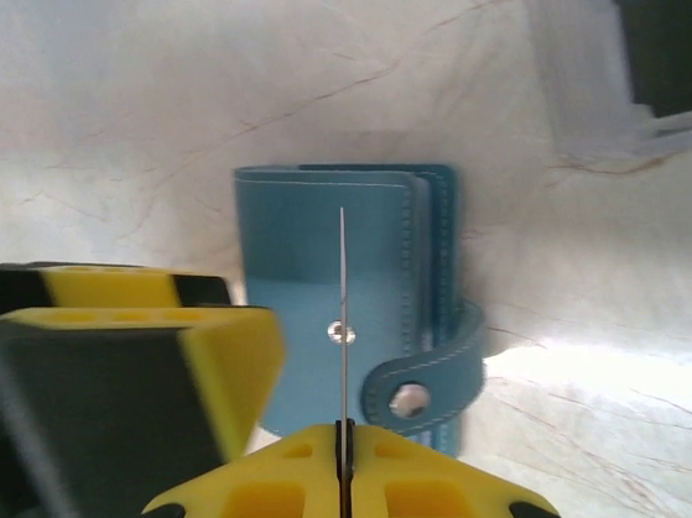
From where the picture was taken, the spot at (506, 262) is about 14 centimetres away.
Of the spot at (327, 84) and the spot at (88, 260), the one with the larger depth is the spot at (88, 260).
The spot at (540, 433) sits 15 centimetres from the camera.
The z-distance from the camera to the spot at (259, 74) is 17 centimetres.
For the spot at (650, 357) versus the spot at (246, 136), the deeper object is the spot at (246, 136).
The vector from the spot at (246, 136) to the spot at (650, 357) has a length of 15 centimetres.
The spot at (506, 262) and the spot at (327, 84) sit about 8 centimetres from each other.
